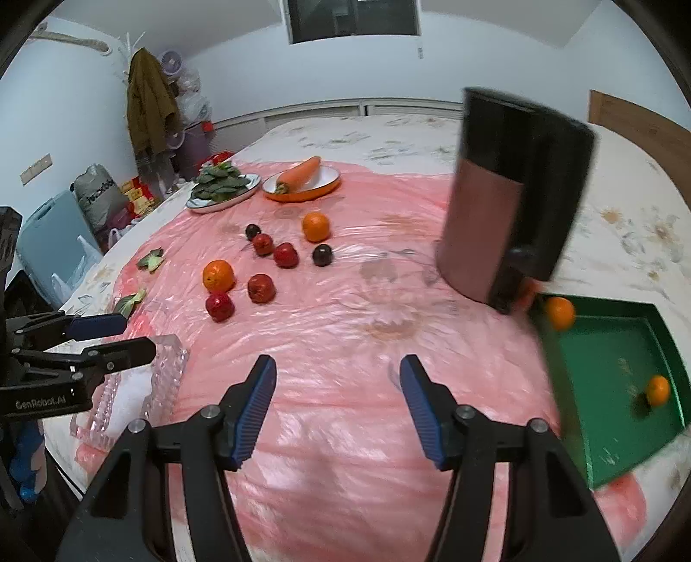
Is it wrong to say that the red apple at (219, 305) sits left of the kettle from the camera's point of view?
No.
Suppose someone mistakenly exchanged the positions of the red fruit at (260, 285) and the kettle. Would the red fruit at (260, 285) end up on the left or right of the kettle from this camera's view?
Right.
Suppose I mirror this picture across its vertical axis. Would the red apple then appear on the left or right?
Right.
Counting pixel rows from the top of the image, which of the red apple or the kettle has the higher row index?
The red apple.
Considering only the red apple and the kettle, is the kettle in the background or the foreground?
The foreground.
If the photo were a map with north at the top, would the kettle be south of the red apple?
No.
